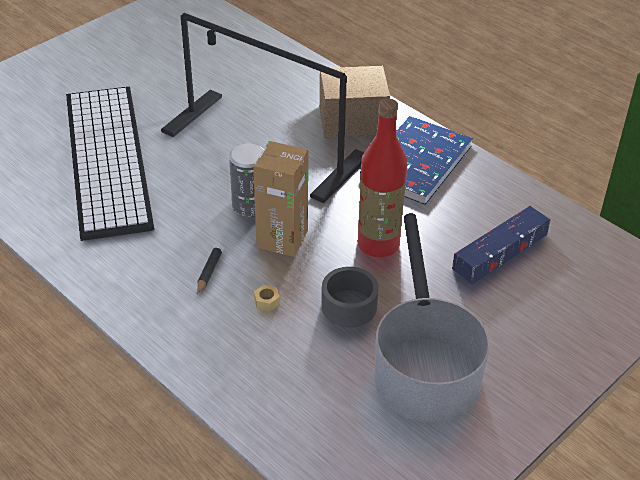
Going by depth from the camera, is point column 337, row 315 the nearer one relative to the book at column 429, row 156?

Yes

distance from camera to the can at column 243, row 177? Measure in centimetres.

About 183cm

The nut at column 268, row 302 — depth? Measure in centimetres.

About 171cm

In this picture, how far from the camera is the box at column 281, row 198? Measure in centimetres.

About 173cm

